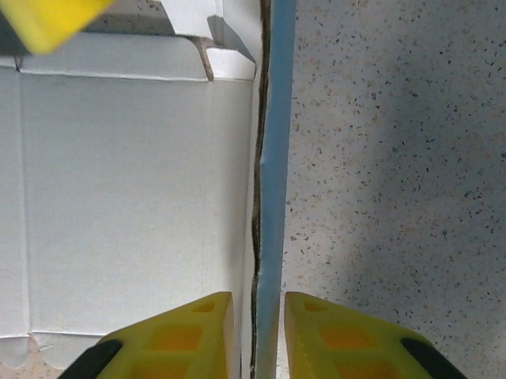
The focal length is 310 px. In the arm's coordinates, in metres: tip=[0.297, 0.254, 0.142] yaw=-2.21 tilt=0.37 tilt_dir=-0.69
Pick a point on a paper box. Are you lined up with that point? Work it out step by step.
Paper box: pixel (134, 197)
Going straight down, the gripper lands at: (258, 307)
Error right in the image ≈ -0.086 m
Error up in the image ≈ 0.020 m
Image right, in the arm's axes = (cos(yaw), sin(yaw)) = (cos(-2.21), sin(-2.21)) = (-0.597, -0.803)
Image up, in the arm's axes = (-sin(yaw), cos(yaw)) = (0.803, -0.597)
Move = error right * image right + error up * image up = -0.086 * (-0.597, -0.803) + 0.020 * (0.803, -0.597) = (0.067, 0.057) m
New position = tip + move = (0.297, 0.254) + (0.067, 0.057) = (0.364, 0.311) m
Distance to move = sqrt(0.067^2 + 0.057^2) = 0.088 m
Lined up (within 0.02 m)? 0.088 >= 0.02, so no
